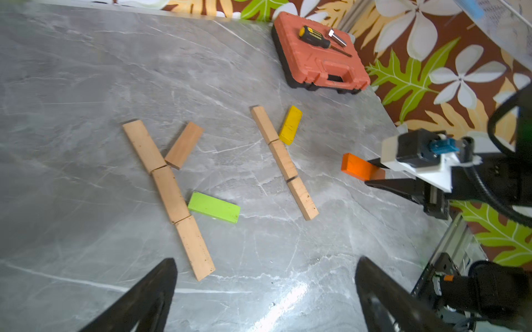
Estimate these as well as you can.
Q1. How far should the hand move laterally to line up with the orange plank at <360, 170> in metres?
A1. right: 0.156 meters

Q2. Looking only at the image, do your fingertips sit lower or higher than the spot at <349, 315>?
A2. higher

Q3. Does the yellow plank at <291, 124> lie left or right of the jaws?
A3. right

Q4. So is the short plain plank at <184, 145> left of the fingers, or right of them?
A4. left

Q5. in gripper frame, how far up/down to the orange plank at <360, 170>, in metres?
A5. down: 0.059 meters

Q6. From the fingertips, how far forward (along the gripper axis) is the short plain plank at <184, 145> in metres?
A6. 0.209 meters

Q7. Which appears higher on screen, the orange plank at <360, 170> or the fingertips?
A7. the orange plank at <360, 170>

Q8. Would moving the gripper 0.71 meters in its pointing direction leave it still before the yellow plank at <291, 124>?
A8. no

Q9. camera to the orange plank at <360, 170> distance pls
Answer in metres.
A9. 0.305 meters

